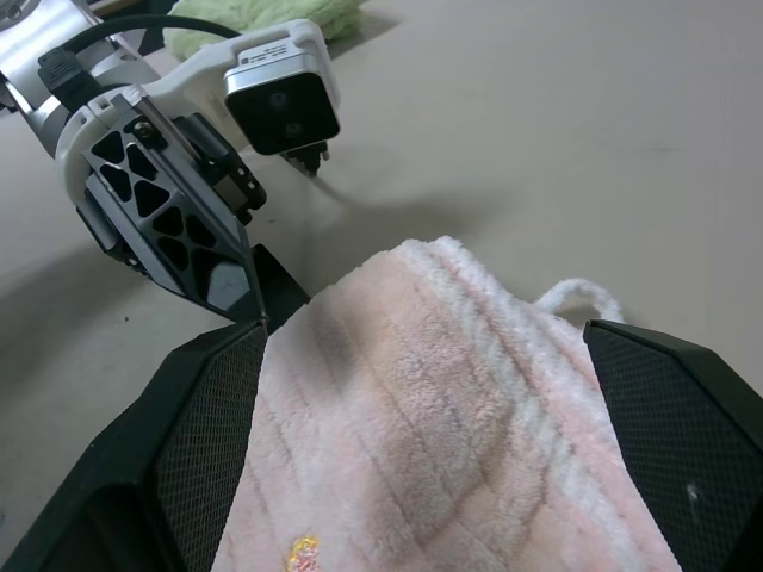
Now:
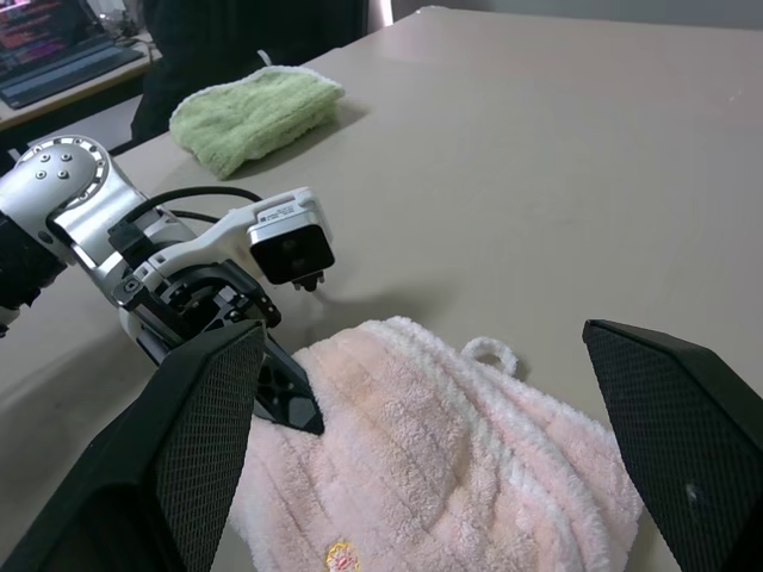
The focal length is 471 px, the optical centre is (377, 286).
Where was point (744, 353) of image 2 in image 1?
out of view
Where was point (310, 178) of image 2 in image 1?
hidden
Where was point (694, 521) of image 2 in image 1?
on the gripper
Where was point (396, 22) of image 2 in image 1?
out of view
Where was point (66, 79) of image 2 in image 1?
out of view
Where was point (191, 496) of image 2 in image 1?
on the gripper
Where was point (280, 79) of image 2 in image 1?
out of view
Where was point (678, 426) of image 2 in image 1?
on the gripper
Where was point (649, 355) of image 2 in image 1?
on the gripper
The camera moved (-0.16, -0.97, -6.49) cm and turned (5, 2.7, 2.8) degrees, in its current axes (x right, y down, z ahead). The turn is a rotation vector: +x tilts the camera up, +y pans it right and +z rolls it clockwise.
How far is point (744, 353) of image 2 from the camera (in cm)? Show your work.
In image 1: out of view, so can't triangulate
Depth ≈ 22.5 cm
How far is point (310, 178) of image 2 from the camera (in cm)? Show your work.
In image 1: hidden, so can't triangulate
Depth ≈ 46.2 cm
